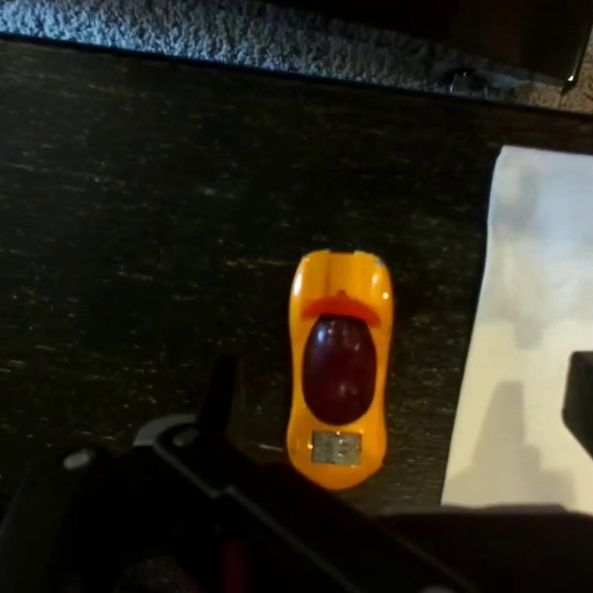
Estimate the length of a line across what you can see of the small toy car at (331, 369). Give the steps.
Physical span ≈ 2.7 cm
Edge pixels: (292, 368), (386, 371)
Span in pixels = √((386 − 292)² + (371 − 368)²) = 94 px
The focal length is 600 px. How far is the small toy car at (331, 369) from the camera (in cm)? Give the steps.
Depth = focal length × physical span / span in pixels = 600 × 2.7 / 94 = 17.2 cm
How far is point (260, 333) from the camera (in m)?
0.191
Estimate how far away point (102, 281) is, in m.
0.194
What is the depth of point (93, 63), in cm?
18.9
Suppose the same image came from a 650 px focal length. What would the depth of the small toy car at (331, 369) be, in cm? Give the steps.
Depth = focal length × physical span / span in pixels = 650 × 2.7 / 94 = 18.7 cm
